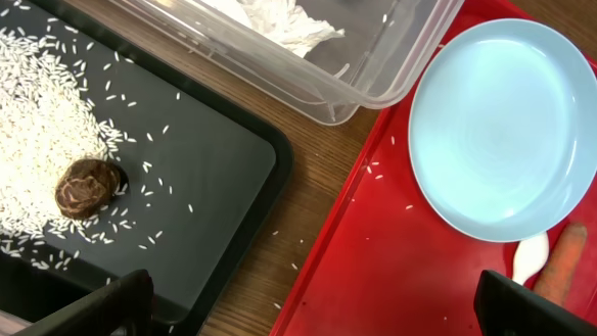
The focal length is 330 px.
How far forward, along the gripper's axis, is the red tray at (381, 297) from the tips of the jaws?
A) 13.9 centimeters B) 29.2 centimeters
A)
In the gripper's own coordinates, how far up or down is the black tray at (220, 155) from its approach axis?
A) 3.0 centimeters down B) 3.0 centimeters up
A)
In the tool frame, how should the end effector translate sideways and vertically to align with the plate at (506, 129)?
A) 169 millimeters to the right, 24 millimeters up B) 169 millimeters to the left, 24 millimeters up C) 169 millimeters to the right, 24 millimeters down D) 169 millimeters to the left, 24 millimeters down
C)
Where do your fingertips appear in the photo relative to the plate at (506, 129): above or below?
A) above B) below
B)
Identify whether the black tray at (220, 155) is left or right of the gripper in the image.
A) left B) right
A)
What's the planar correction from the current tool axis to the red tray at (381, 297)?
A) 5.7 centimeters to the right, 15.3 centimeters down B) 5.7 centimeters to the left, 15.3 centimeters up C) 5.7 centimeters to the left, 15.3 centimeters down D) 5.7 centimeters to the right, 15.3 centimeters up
A)
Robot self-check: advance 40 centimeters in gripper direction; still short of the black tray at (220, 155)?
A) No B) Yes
A)
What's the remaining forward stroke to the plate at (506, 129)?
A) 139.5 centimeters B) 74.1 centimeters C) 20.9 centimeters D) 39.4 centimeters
C)
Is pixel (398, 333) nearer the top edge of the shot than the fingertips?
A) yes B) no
B)
